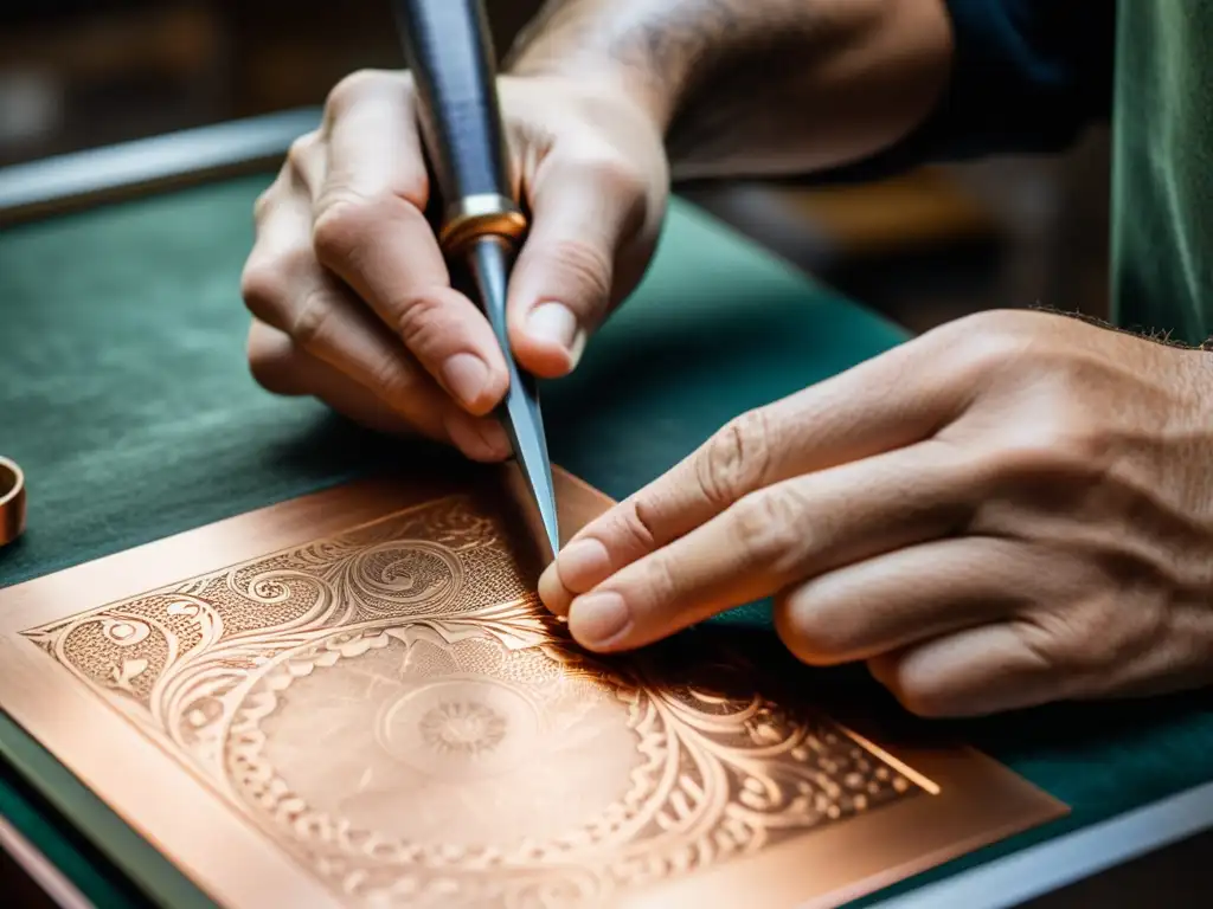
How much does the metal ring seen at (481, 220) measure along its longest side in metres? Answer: 0.017 m
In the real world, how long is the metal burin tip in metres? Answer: 0.065 m
